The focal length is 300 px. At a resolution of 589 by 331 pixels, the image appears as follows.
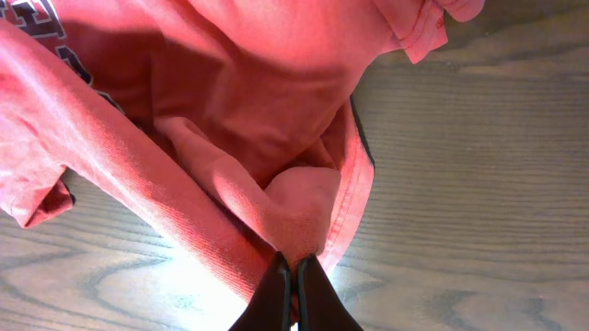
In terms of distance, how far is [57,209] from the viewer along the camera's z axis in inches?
10.22

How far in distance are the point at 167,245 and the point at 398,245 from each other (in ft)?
0.663

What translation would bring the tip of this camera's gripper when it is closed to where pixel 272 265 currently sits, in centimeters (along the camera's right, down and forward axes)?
(-0.5, -0.7, -1.4)

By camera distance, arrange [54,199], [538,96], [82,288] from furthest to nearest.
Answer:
[82,288]
[54,199]
[538,96]

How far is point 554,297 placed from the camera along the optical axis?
0.252 metres

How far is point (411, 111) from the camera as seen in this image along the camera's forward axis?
8.79 inches

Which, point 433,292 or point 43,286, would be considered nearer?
point 433,292

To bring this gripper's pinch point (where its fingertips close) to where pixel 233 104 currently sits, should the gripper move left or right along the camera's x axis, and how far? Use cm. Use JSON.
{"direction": "left", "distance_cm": 4.1}

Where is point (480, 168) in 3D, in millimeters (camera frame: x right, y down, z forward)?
(146, 3, 230)

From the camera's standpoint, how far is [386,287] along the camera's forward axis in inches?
10.33

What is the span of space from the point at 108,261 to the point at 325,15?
0.930ft

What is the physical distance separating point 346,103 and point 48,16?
0.213m

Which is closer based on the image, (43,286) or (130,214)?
(130,214)

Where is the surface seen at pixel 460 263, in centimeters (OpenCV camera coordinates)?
(14.3, 8.4, 25.1)

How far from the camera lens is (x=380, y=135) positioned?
23.0 cm

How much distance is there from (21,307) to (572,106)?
51.9 cm

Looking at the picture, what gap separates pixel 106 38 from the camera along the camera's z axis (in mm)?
205

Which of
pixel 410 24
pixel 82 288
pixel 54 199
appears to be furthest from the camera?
pixel 82 288

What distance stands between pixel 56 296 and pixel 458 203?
0.385 meters

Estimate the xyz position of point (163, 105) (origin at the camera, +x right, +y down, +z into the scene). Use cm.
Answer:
(-9.4, -4.3, 21.7)

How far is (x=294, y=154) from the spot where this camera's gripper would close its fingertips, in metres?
0.128

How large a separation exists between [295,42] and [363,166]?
0.345 ft

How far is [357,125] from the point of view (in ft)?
0.753

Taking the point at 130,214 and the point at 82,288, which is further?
the point at 82,288

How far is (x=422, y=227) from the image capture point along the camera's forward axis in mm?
246

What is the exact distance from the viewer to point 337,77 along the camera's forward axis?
201 millimetres

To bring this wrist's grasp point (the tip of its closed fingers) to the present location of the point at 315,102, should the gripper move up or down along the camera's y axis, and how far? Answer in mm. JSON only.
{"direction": "up", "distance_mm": 78}
